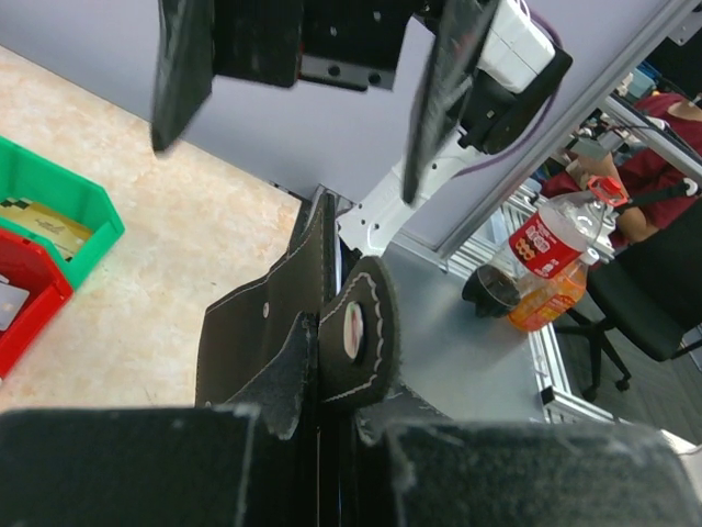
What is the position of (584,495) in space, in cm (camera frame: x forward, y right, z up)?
(3.1, 1.5, -1.5)

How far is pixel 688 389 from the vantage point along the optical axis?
3150mm

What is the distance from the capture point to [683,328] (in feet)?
8.227

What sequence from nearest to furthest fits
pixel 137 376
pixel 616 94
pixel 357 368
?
pixel 357 368, pixel 137 376, pixel 616 94

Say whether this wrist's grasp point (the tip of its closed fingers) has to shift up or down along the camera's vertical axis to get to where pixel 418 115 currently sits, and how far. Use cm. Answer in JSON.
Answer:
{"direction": "up", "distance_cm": 7.4}

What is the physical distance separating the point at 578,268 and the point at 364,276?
0.899 metres

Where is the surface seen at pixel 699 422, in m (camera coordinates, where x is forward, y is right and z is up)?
(2.941, 2.109, -0.962)

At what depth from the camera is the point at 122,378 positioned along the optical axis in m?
0.514

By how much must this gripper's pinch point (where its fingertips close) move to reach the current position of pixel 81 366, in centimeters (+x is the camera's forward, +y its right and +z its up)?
(35.0, -28.6, -9.2)

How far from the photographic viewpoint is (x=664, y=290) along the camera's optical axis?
8.407 ft

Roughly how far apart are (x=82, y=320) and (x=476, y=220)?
2.360 ft

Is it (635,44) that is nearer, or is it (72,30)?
(635,44)

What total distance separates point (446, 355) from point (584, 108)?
0.472 metres

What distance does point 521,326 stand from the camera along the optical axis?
975 millimetres

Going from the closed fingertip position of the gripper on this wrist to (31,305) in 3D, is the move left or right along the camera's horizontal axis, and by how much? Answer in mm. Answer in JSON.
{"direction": "left", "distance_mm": 321}

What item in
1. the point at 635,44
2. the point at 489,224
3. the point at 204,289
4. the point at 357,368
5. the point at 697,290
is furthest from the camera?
the point at 697,290

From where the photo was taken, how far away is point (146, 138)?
791mm

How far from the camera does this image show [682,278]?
2519mm

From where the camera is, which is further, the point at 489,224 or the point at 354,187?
the point at 489,224

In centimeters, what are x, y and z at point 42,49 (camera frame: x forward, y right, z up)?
(82.6, -56.0, 38.7)

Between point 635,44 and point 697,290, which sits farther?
point 697,290

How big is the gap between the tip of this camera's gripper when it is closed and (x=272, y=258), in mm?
623

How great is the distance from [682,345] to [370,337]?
3.266m

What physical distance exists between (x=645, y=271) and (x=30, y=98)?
2.862 meters

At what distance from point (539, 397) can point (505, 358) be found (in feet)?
0.292

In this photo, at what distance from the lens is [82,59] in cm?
83.1

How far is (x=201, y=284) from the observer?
653 millimetres
